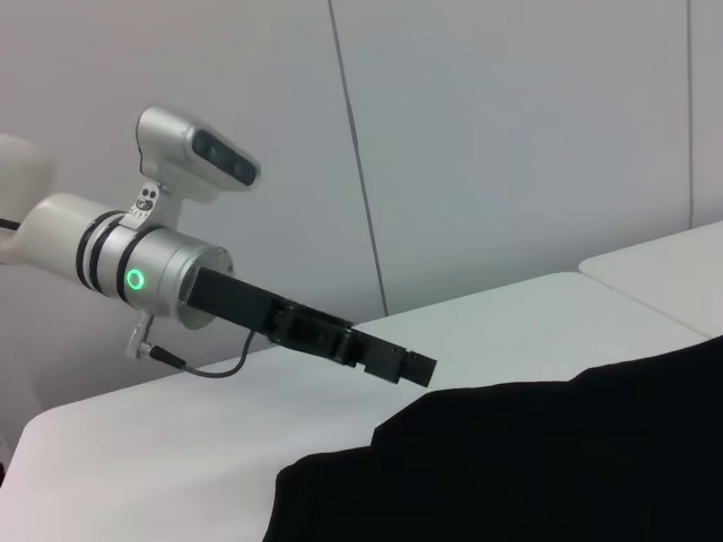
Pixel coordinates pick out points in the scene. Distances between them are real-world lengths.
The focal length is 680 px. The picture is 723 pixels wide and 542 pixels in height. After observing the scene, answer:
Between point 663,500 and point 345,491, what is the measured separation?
0.193 meters

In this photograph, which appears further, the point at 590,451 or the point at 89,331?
the point at 89,331

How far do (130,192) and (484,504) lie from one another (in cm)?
47.3

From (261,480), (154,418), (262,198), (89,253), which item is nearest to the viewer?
(89,253)

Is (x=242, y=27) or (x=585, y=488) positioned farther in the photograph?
(x=242, y=27)

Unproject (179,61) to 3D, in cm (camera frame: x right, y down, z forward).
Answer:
(-18.2, -20.4, 66.4)

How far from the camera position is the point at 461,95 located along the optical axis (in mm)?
734

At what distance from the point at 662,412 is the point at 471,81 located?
0.404m

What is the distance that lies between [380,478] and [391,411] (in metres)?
0.096

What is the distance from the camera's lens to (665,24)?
29.58 inches

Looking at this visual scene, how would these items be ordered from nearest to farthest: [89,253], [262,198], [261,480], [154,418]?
[89,253] < [261,480] < [154,418] < [262,198]

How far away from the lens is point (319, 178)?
73.3 centimetres

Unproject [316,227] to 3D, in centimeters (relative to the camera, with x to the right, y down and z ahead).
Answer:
(-5.6, -5.0, 75.1)

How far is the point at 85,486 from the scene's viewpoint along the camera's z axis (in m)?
0.528

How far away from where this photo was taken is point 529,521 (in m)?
0.403

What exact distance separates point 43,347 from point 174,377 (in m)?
0.159

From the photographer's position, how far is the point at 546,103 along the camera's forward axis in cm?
75.6

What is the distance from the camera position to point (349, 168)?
736 mm

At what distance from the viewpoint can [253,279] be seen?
0.756m

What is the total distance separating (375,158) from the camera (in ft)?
2.421

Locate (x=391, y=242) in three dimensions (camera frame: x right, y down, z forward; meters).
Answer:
(0.026, -0.035, 0.775)

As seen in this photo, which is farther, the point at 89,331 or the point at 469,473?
the point at 89,331

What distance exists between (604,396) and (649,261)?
28.4 centimetres
